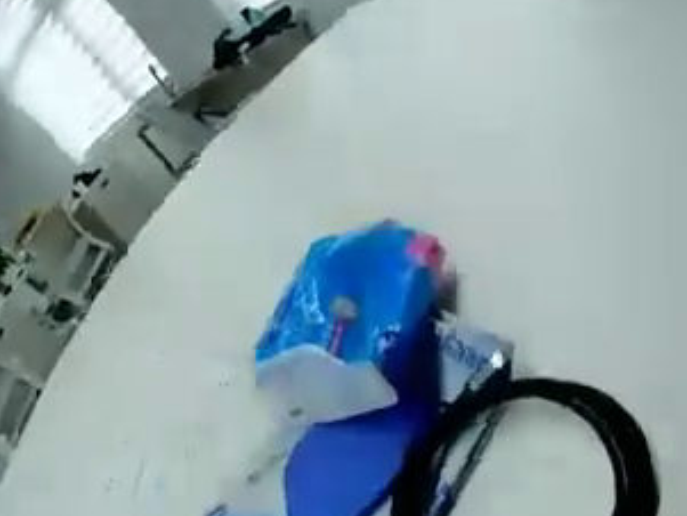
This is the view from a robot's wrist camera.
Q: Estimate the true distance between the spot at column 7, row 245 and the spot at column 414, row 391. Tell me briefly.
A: 3629 mm
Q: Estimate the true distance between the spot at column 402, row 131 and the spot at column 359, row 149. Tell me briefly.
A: 61 mm
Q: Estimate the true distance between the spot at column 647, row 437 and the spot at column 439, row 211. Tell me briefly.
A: 267 mm
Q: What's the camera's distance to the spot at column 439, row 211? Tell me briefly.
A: 418 mm from the camera.
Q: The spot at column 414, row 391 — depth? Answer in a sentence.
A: It's 275 mm away.
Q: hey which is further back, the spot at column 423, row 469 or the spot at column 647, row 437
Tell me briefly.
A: Looks like the spot at column 423, row 469.
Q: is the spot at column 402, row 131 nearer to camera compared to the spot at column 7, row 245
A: Yep
